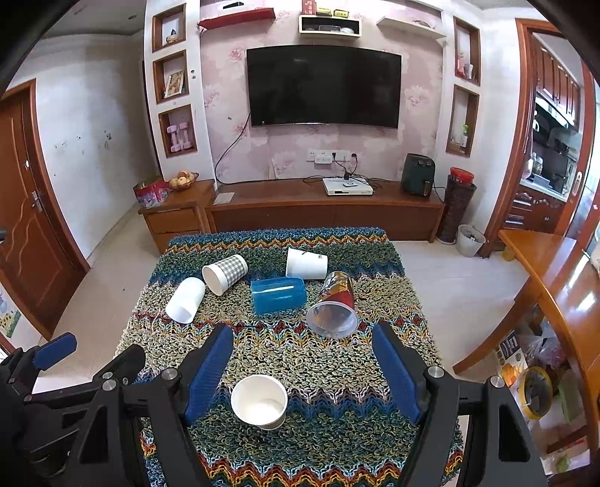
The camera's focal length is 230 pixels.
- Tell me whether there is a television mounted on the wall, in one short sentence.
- Yes, a television is mounted on the wall.
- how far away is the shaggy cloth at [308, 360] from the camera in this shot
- I'd say 14.6in.
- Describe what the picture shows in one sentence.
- Two black robot grippers with blue pads reach over a table with a shaggy, multicolored striped cover and several cups on it, in a living room with a television on the far wall.
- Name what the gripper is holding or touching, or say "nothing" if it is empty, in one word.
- Nothing
